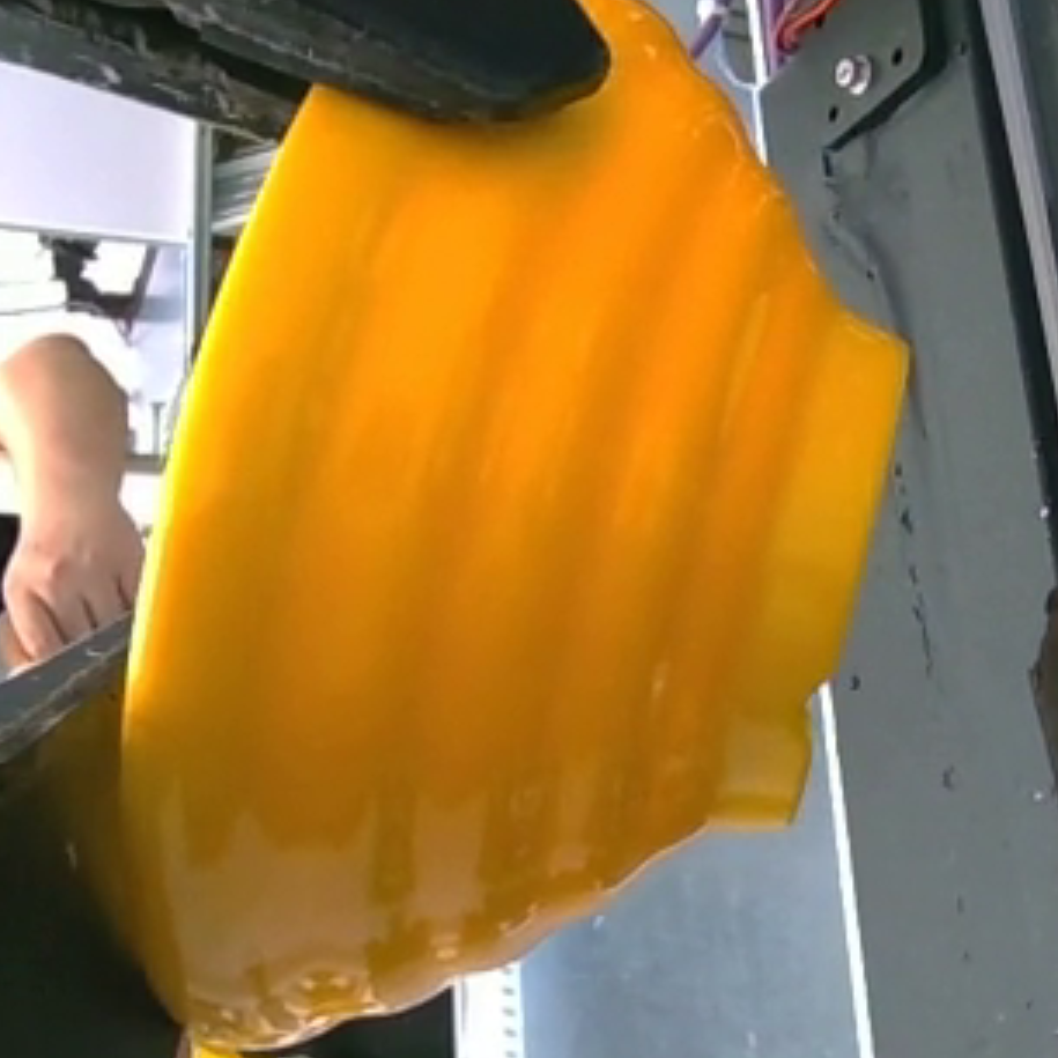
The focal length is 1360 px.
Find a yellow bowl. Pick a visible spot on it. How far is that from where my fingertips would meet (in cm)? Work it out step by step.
Where the fingertips would meet: pixel (642, 608), depth ≈ 14.9 cm
Yellow bowl: pixel (532, 449), depth ≈ 10.5 cm
Forward = object depth - fingertip depth = 10.5 - 14.9 = -4.4 cm
Right of the fingertips ≈ -0.8 cm
Down from the fingertips ≈ -1.8 cm
Total distance = √(forward² + right² + down²) = √((-4.4)² + (-0.8)² + (-1.8)²) = 4.8 cm
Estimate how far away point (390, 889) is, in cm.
11.0
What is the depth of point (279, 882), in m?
0.106
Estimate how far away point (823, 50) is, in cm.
51.0
